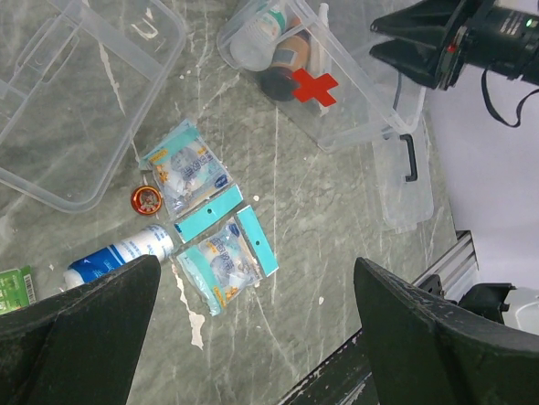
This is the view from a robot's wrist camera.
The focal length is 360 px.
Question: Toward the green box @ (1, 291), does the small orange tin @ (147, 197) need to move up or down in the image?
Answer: down

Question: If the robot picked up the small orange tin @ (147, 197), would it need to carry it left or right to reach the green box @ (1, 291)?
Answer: left

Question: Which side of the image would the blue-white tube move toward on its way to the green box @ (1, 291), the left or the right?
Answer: left

